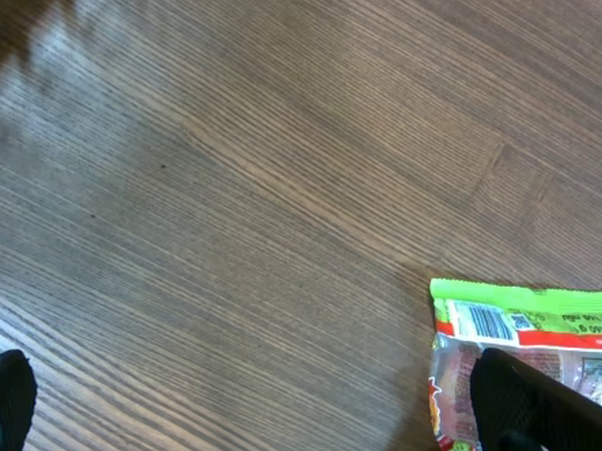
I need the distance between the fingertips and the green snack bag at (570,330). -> Roughly 26 cm.
